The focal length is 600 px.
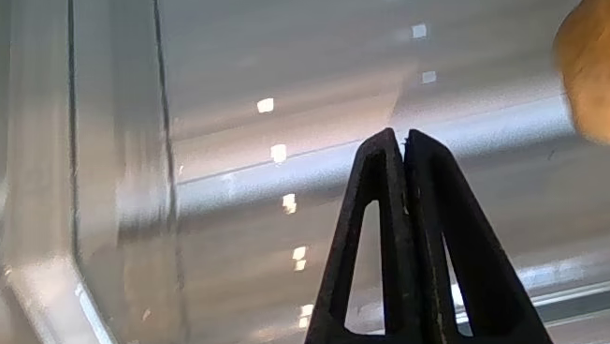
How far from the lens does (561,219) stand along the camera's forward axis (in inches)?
11.40

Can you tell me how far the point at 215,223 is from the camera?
0.308m

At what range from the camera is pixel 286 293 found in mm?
297

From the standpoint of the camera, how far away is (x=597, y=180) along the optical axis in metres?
0.293

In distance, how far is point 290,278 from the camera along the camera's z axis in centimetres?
29.9

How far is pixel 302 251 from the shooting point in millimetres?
301

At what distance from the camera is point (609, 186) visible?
290 millimetres

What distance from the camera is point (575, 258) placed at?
283 mm

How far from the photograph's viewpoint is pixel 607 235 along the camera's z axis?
0.929ft
